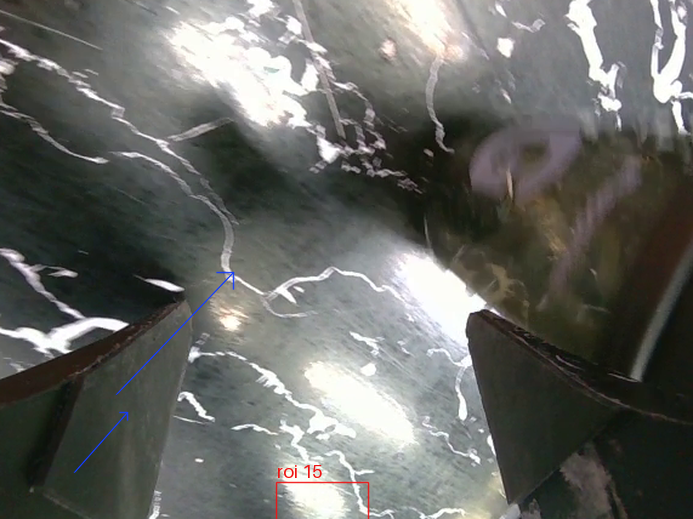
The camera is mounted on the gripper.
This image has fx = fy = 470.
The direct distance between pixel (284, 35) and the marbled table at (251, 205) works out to 5 centimetres.
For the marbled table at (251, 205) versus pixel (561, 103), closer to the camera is the marbled table at (251, 205).
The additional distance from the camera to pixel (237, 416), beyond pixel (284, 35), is 5 centimetres.
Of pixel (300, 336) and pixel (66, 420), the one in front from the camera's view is pixel (66, 420).
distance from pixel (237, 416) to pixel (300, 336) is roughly 4 centimetres
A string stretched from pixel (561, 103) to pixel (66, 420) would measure 20 centimetres.
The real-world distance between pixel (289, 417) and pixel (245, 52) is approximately 14 centimetres.
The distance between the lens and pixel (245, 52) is 13 centimetres.
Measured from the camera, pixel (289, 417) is 19 centimetres away.
